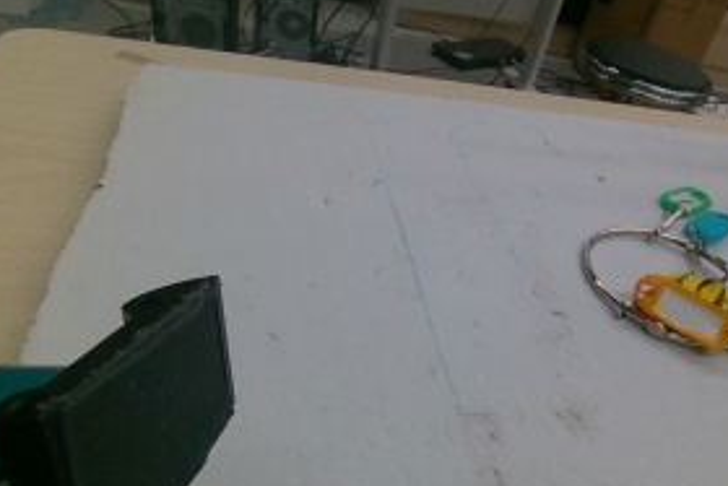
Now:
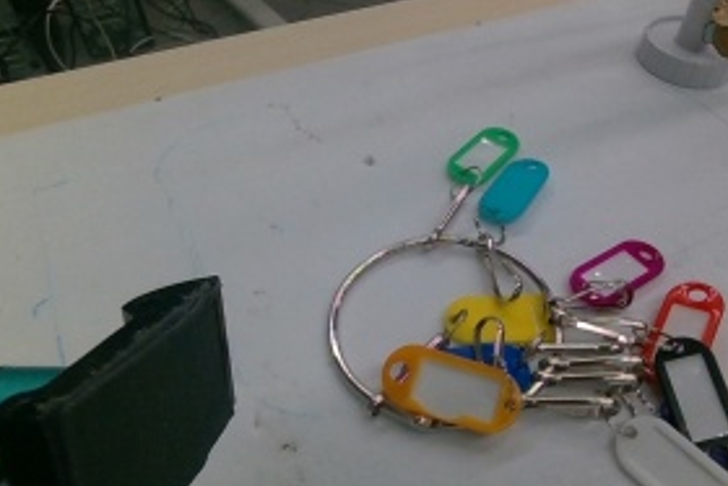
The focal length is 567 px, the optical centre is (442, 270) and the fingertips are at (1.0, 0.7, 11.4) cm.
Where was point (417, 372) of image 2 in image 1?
[660, 294]
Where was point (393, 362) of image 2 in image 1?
[644, 282]
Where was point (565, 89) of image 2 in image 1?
out of view
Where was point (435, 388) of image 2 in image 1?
[673, 307]
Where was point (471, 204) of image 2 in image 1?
[680, 224]
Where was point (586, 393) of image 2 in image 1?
out of view
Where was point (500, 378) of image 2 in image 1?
[723, 315]
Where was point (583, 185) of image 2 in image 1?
out of view
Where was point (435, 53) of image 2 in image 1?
[645, 133]
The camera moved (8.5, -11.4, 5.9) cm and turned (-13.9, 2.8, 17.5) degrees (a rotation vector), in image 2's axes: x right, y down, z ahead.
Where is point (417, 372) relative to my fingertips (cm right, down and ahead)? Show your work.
In image 1: (660, 294)
Lens distortion: small
Corrected for the turn = (660, 294) rotated by (13.9, -2.8, -17.5) degrees = (612, 93)
Parallax in y = 93 - 372 = -279 px
Pixels from centre = 93 - 270 = -177 px
Depth = (focal length × move down - pixels from centre × move ahead) / parallax = (567 × (-11.4) - (-177) × 5.9) / (-279) = (-6463.8 - (-1044.3)) / (-279) = -5419.5 / (-279) = 19.4 cm
Right of the camera = (x - centre x) × depth / focal length = (417 - 442) × 19.4 / 567 = -0.9 cm
Down from the camera = (y - centre y) × depth / focal length = (372 - 270) × 19.4 / 567 = 3.5 cm
Offset = (right, down, depth) - fingertips = (-0.9, 3.5, 19.4) - (1.0, 0.7, 11.4) = (-1.9, 2.8, 8.0) cm
Would the fingertips close on that exact spot? no
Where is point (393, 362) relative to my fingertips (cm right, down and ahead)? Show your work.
In image 1: (644, 282)
Lens distortion: small
Corrected for the turn = (644, 282) rotated by (13.9, -2.8, -17.5) degrees = (593, 86)
Parallax in y = 86 - 362 = -276 px
Pixels from centre = 86 - 270 = -184 px
Depth = (focal length × move down - pixels from centre × move ahead) / parallax = (567 × (-11.4) - (-184) × 5.9) / (-276) = (-6463.8 - (-1085.6)) / (-276) = -5378.2 / (-276) = 19.5 cm
Right of the camera = (x - centre x) × depth / focal length = (393 - 442) × 19.5 / 567 = -1.7 cm
Down from the camera = (y - centre y) × depth / focal length = (362 - 270) × 19.5 / 567 = 3.2 cm
Offset = (right, down, depth) - fingertips = (-1.7, 3.2, 19.5) - (1.0, 0.7, 11.4) = (-2.7, 2.5, 8.1) cm
Would the fingertips close on that exact spot? no
